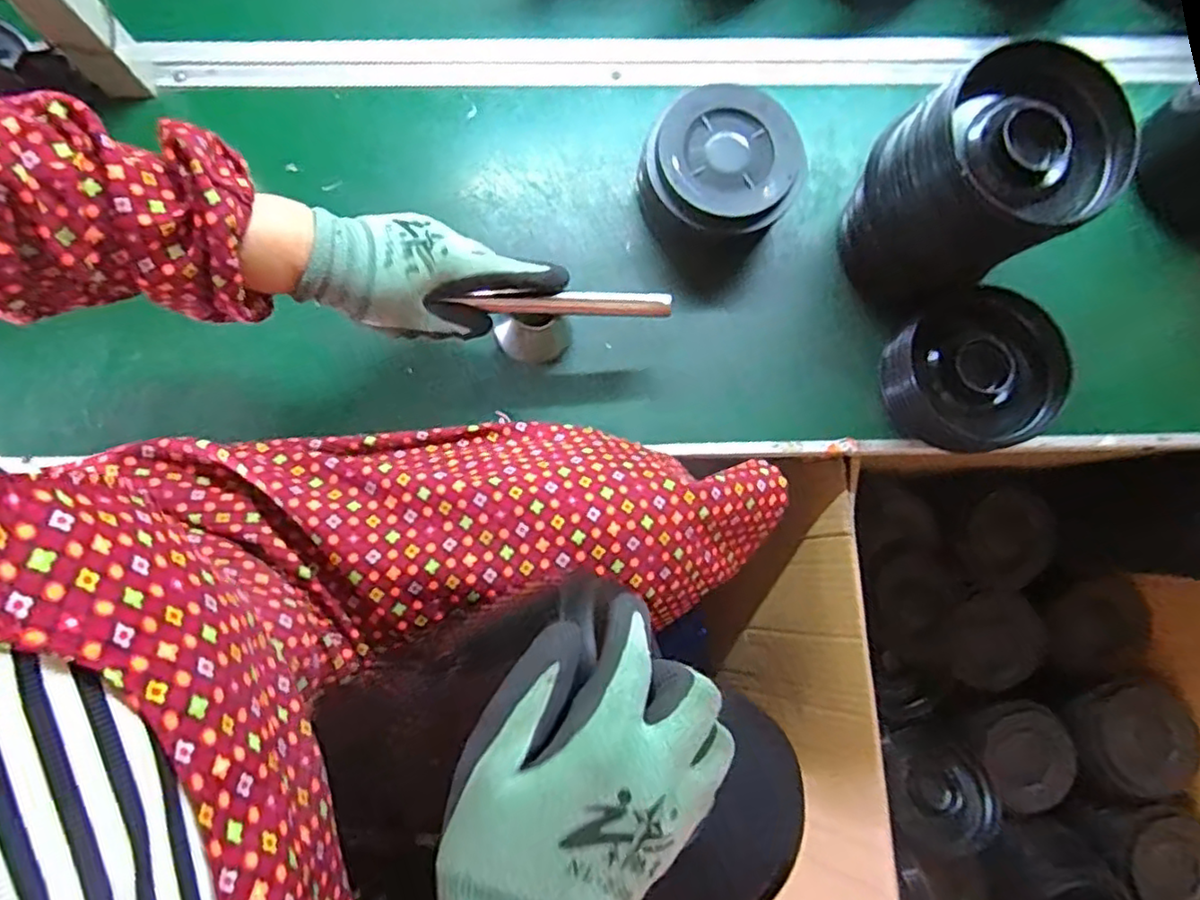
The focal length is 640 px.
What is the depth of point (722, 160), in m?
0.48
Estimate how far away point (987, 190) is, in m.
0.41
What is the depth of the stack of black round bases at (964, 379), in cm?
50.5
